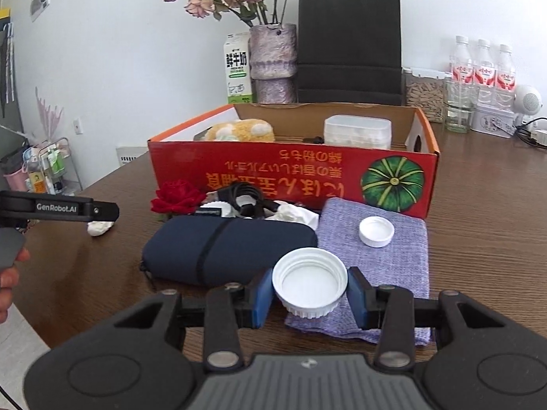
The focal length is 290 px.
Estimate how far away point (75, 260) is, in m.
0.228
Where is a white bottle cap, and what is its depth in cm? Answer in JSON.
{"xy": [310, 279], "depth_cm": 13.2}
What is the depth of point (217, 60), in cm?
82.5
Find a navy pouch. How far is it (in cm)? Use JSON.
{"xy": [192, 249], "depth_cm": 19.9}
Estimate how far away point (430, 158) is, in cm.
23.7
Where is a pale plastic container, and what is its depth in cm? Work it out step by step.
Location: (343, 130)
Edges: (324, 129), (391, 134)
Size in the image = sqrt((391 - 324)^2 + (134 - 129)^2) = 67 px
Real size ≈ 6.6 cm
Distance = focal length * real size / size in the image = 290 * 6.6 / 67 = 28.6 cm
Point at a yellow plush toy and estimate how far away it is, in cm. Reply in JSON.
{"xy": [245, 130], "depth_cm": 39.5}
